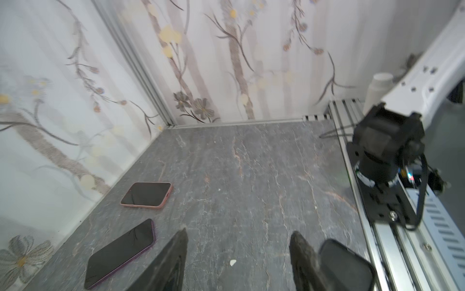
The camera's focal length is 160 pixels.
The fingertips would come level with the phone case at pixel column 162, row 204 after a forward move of 26 centimetres.
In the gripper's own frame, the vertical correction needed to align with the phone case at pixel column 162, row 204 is 25 centimetres down.
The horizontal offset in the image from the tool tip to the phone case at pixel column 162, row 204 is 20 centimetres to the left.
